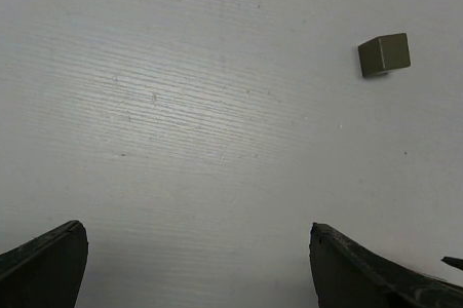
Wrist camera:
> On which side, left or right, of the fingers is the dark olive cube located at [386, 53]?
right
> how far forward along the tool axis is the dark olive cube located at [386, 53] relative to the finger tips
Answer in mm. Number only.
220
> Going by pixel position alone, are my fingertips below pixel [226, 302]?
no
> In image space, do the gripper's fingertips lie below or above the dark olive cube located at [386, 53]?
below
